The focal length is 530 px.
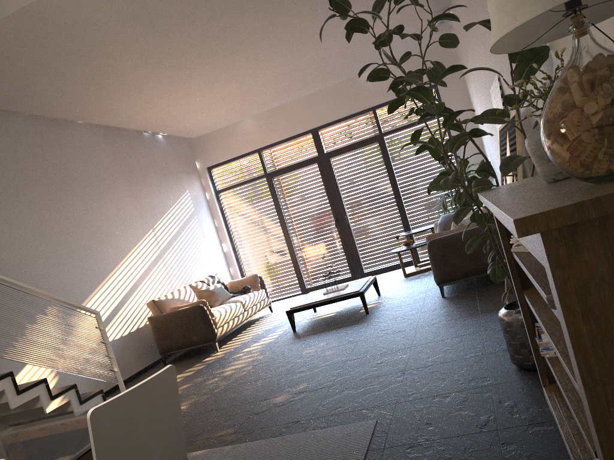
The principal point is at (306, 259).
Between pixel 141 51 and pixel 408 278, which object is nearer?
pixel 141 51

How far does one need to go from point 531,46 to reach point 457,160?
24.0 ft

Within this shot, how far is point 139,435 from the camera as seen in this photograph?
187 cm

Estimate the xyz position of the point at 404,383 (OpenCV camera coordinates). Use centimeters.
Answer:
(69, 88, 376)

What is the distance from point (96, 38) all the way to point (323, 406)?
376 centimetres

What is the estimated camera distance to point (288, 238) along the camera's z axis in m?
10.2

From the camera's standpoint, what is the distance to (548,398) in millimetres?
2660

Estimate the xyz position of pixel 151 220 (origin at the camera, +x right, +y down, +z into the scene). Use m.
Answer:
(-2.45, -0.62, 8.36)

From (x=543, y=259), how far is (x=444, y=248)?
4985 mm

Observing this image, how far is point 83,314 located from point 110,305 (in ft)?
6.17

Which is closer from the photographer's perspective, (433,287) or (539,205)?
(539,205)

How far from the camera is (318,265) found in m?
10.2

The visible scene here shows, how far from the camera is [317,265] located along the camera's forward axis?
10.2 metres

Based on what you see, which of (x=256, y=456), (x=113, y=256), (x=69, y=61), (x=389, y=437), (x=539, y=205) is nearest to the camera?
(x=539, y=205)

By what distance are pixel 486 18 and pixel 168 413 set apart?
383 cm

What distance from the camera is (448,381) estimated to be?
3530 mm

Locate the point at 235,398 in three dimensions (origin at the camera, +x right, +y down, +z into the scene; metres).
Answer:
(-0.63, 1.23, 4.67)

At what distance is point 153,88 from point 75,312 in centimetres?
301

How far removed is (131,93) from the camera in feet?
21.1

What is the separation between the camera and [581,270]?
1061 mm

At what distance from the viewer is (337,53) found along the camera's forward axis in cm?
737

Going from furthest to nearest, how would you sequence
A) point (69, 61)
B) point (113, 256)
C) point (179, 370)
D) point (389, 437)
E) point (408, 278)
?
point (408, 278) > point (113, 256) > point (179, 370) > point (69, 61) > point (389, 437)
